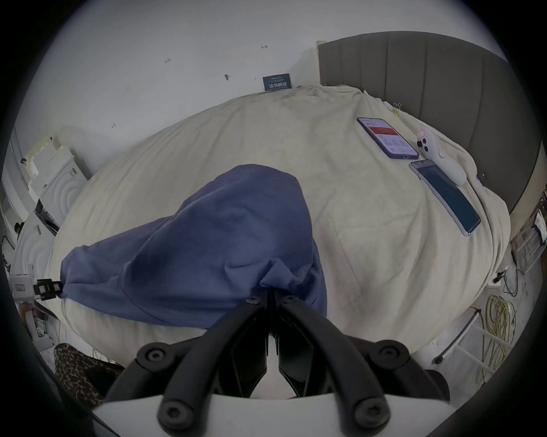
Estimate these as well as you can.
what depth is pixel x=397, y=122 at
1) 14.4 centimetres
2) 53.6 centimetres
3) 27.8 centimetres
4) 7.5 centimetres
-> 3) 27.8 centimetres
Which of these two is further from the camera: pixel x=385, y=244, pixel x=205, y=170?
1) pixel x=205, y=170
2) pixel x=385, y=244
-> 1) pixel x=205, y=170
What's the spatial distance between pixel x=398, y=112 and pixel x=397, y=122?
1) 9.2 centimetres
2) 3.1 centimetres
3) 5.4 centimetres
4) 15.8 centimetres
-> 3) 5.4 centimetres
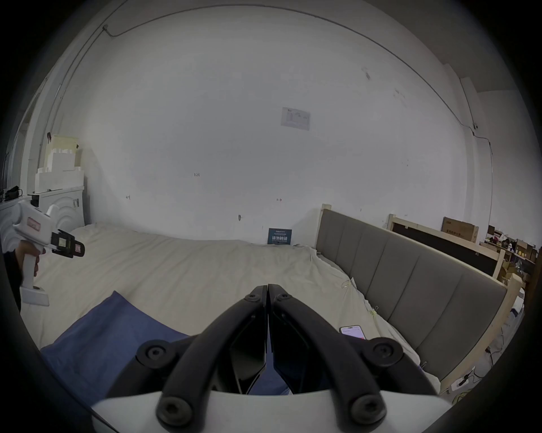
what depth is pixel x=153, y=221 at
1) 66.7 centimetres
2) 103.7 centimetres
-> 2) 103.7 centimetres
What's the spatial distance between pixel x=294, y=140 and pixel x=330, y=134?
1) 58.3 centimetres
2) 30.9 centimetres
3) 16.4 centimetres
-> 2) 30.9 centimetres
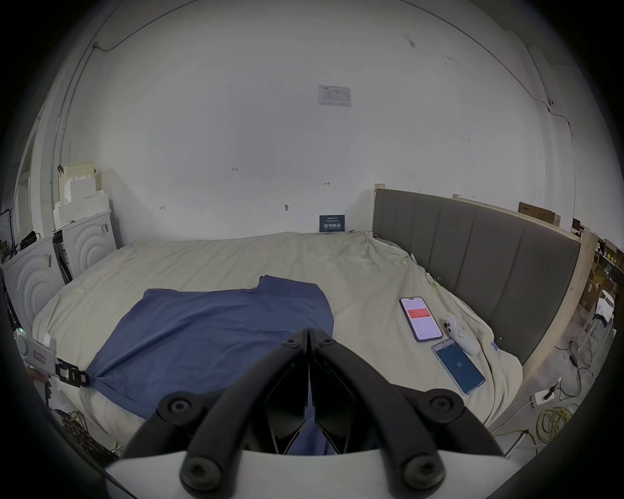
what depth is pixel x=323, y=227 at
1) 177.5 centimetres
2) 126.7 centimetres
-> 2) 126.7 centimetres
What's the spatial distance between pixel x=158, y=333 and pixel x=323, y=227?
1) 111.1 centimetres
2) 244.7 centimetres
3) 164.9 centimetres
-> 1) 111.1 centimetres
